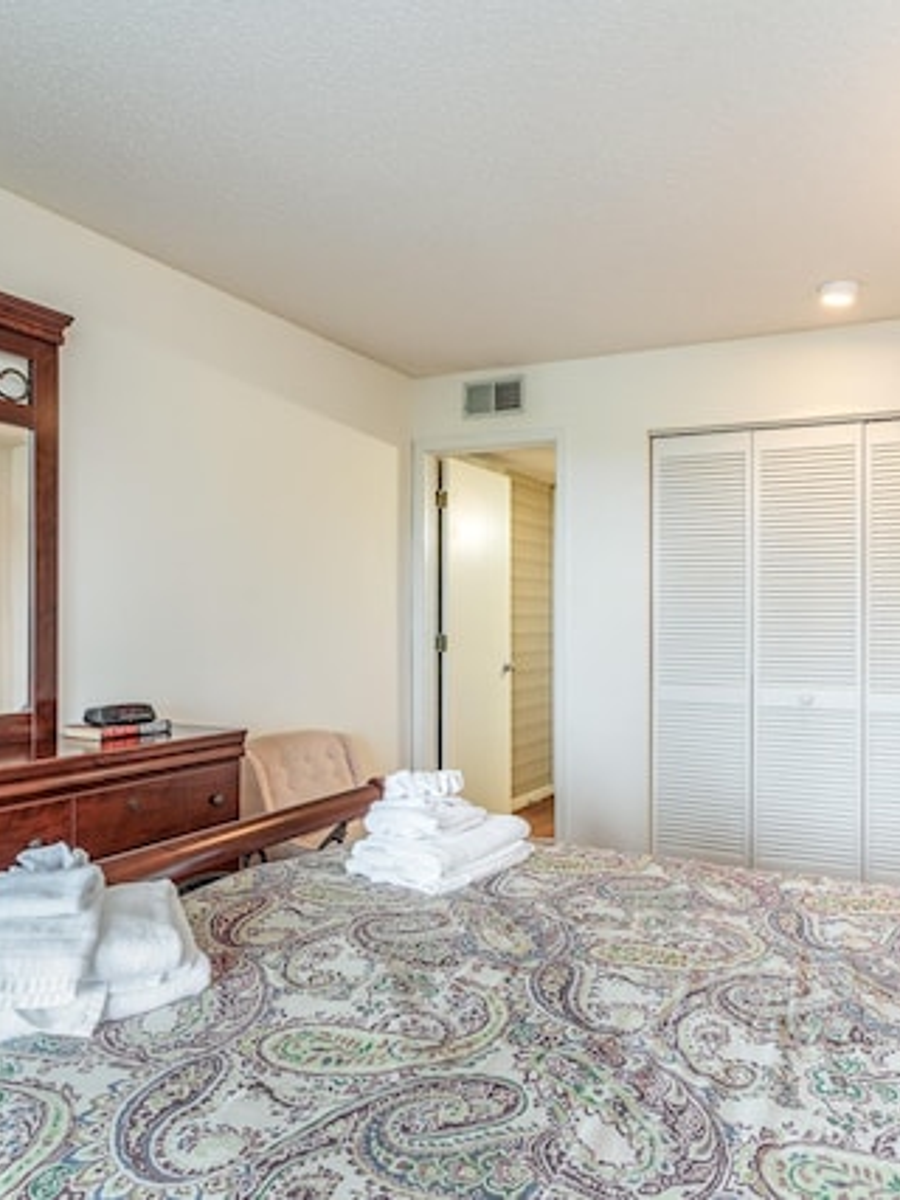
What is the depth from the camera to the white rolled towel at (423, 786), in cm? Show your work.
Edge pixels: (382, 786), (464, 786)
Physical span across the line of sight ≈ 17.6 cm
Span in the image = 464 - 382 = 82 px
Focal length ≈ 870 px
Depth = focal length * physical span / span in the image = 870 * 17.6 / 82 = 186.7 cm
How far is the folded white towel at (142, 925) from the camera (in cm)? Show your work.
Edge pixels: (93, 953), (195, 953)
Physical span across the line of sight ≈ 13.9 cm
Span in the image = 195 - 93 = 102 px
Depth = focal length * physical span / span in the image = 870 * 13.9 / 102 = 118.6 cm
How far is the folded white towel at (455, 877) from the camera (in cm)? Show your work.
Edge pixels: (346, 865), (530, 854)
Physical span across the line of sight ≈ 37.0 cm
Span in the image = sqrt((530 - 346)^2 + (865 - 854)^2) = 184 px
Depth = focal length * physical span / span in the image = 870 * 37.0 / 184 = 174.9 cm
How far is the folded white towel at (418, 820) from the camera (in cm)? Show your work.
Edge pixels: (363, 821), (488, 816)
Physical span across the line of sight ≈ 26.1 cm
Span in the image = sqrt((488 - 363)^2 + (821 - 816)^2) = 125 px
Depth = focal length * physical span / span in the image = 870 * 26.1 / 125 = 181.7 cm
